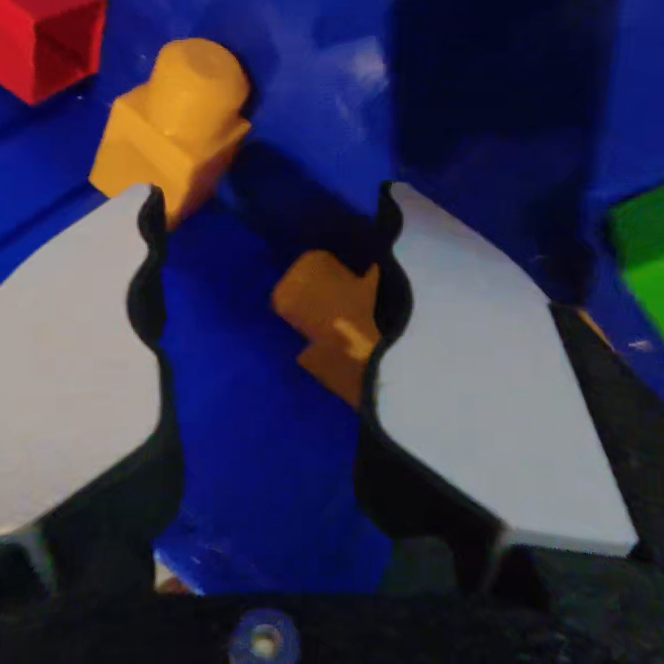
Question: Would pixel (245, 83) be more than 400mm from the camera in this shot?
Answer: no

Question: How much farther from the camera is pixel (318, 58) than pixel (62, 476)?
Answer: 89mm

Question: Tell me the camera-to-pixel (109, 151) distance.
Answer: 165mm

